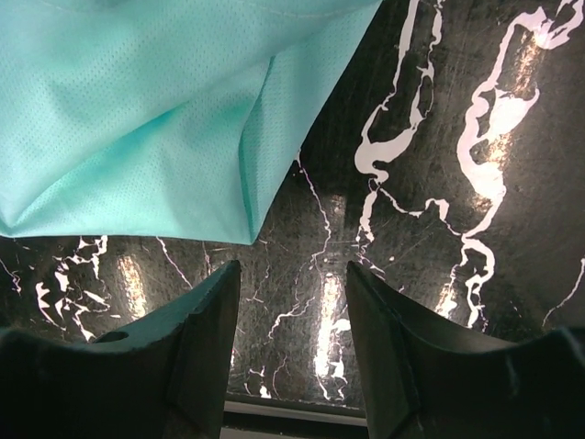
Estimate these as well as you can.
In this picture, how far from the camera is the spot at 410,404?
~68 mm
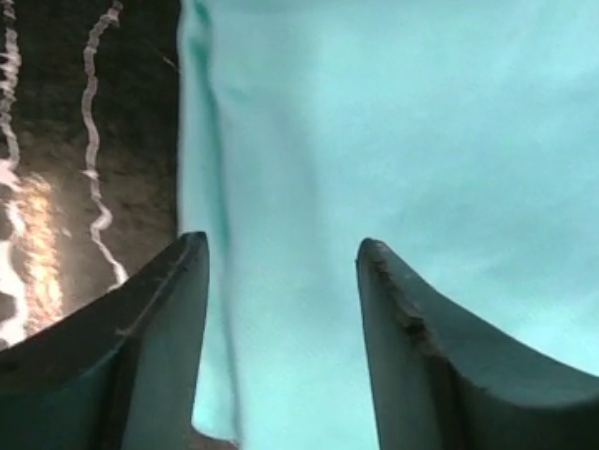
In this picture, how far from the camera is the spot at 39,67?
~210 mm
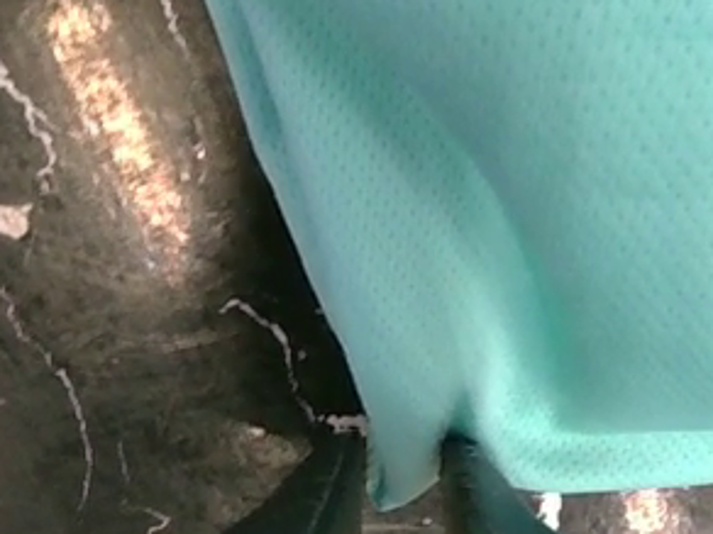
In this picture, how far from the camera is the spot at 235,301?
~139 mm
